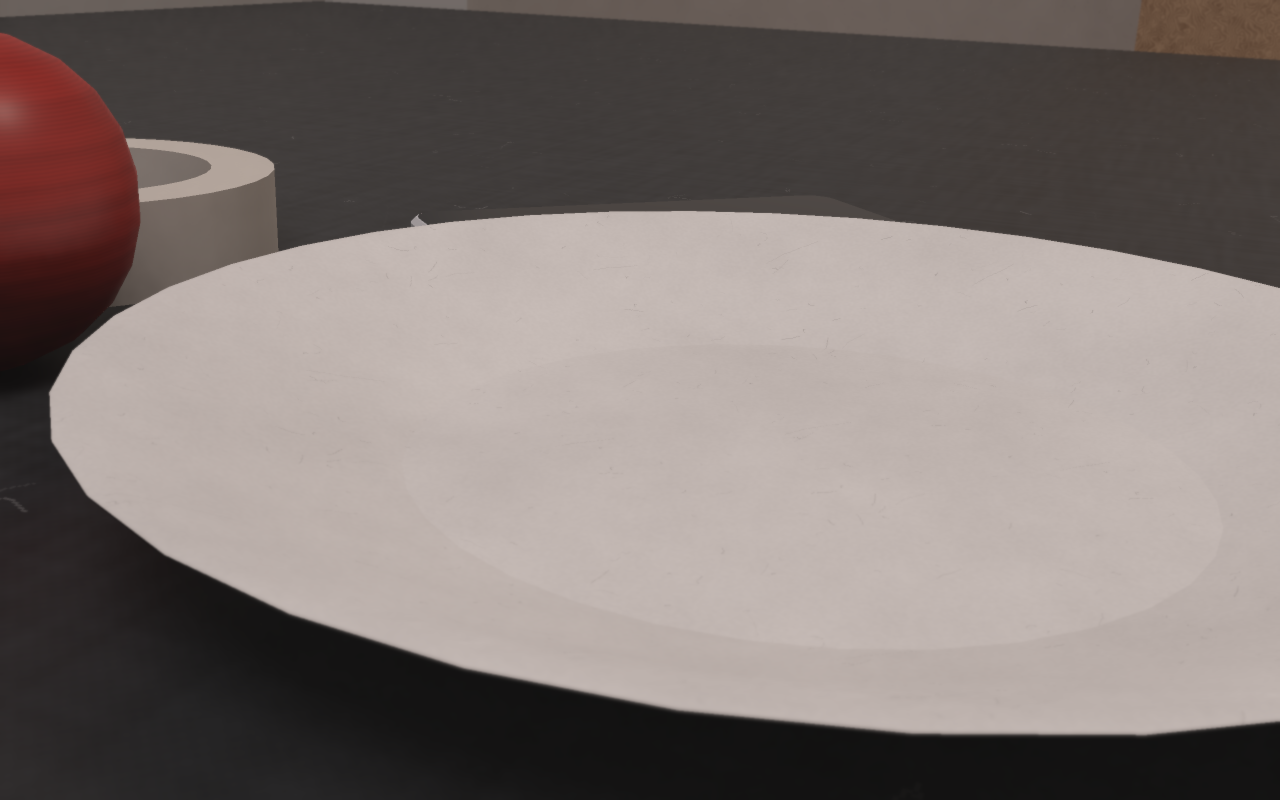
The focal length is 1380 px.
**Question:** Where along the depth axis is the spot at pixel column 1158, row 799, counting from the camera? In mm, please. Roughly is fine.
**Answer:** Approx. 150 mm

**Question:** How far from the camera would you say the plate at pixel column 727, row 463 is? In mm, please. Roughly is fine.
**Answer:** Approx. 230 mm

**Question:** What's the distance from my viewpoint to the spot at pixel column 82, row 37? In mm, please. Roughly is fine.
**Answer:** Approx. 1014 mm

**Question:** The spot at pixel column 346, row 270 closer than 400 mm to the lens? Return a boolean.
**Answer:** True

